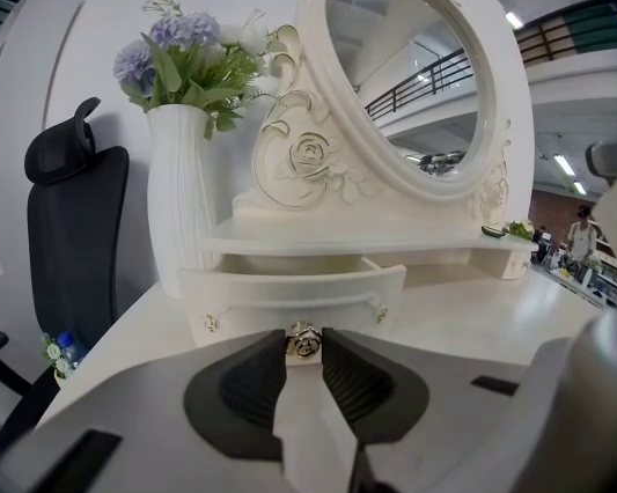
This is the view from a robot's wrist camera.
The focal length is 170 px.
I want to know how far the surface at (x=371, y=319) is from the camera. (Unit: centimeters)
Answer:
12.7 centimeters.
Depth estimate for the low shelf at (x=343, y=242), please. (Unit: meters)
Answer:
0.161 meters.
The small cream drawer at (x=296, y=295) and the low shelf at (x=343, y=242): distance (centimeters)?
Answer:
7.3 centimeters.
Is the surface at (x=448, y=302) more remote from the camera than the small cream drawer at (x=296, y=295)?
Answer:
Yes.
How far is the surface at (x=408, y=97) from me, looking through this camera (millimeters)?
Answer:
2807 millimeters.
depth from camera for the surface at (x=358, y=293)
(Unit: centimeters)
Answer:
11.9 centimeters.
